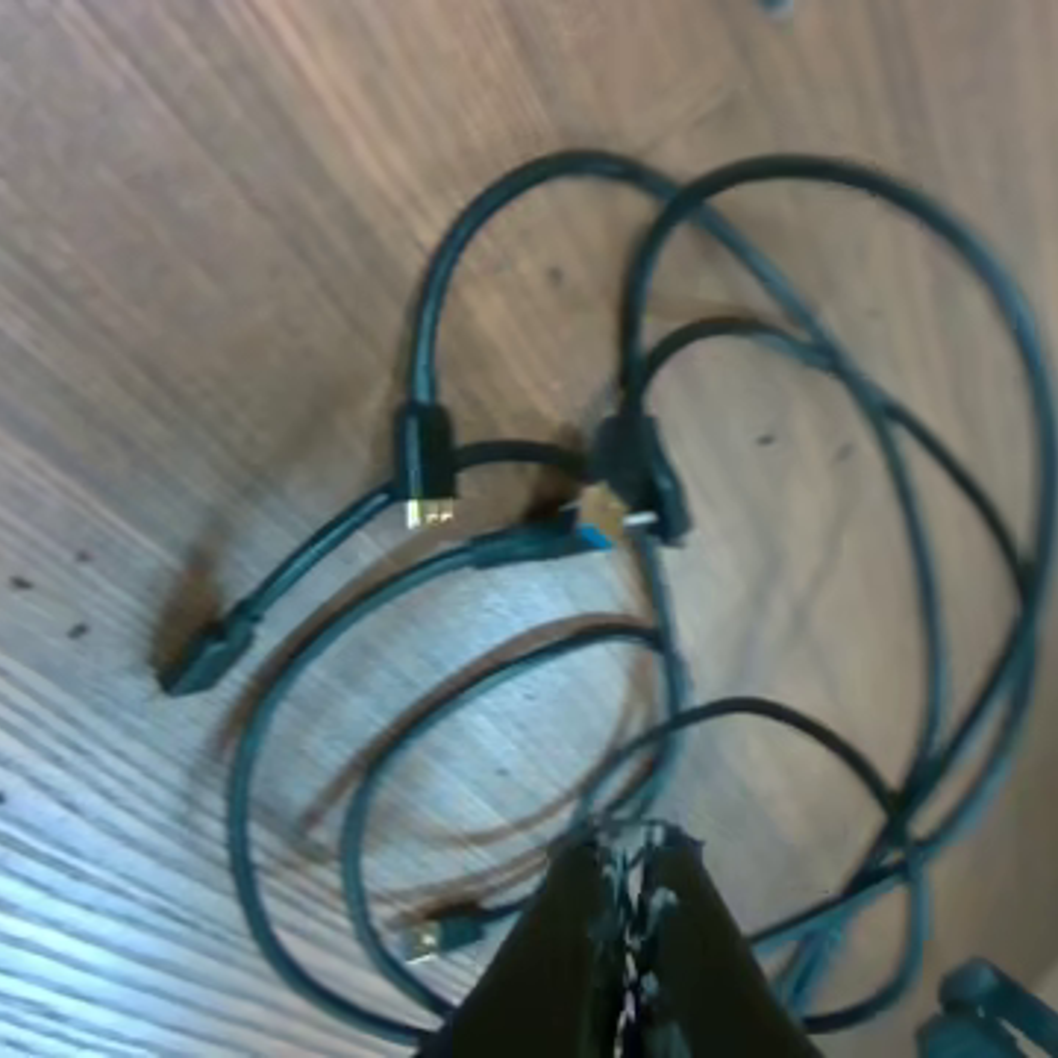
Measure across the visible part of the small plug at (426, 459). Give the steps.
Physical span ~ 3.1 cm
Edges: (426, 404), (426, 524)
Span in pixels = 524 - 404 = 120 px
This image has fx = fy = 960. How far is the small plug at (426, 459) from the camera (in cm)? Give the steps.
Distance = focal length * physical span / span in pixels = 960 * 3.1 / 120 = 24.8 cm
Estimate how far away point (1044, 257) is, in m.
0.362
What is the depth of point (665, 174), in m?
0.248
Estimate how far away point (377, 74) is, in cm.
19.7
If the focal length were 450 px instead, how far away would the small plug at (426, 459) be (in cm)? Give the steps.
Distance = focal length * physical span / span in pixels = 450 * 3.1 / 120 = 11.6 cm
